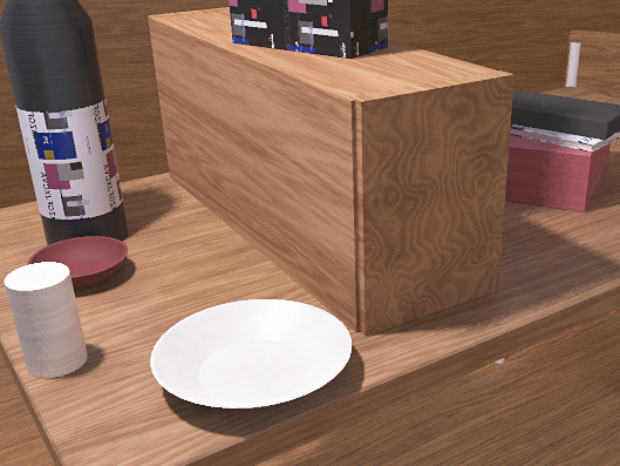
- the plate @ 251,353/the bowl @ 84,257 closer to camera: The plate
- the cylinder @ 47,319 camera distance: 0.623m
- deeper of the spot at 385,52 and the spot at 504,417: The spot at 504,417
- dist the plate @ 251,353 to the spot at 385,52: 0.317m
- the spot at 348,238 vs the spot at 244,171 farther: The spot at 244,171
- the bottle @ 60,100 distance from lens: 0.794m
